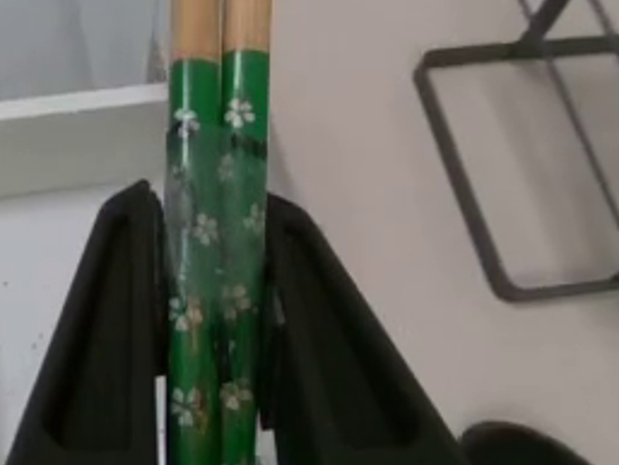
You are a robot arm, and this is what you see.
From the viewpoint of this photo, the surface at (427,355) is 30.9 cm away.
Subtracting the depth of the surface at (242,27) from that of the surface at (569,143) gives 25.5 cm.
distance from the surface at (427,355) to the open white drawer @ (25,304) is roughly 47.6 cm
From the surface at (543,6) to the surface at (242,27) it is 27.2 cm.
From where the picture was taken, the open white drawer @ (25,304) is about 67.7 cm away.
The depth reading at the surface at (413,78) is 36.5 cm.
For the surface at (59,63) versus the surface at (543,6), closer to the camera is the surface at (543,6).
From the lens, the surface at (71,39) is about 115.7 cm away.
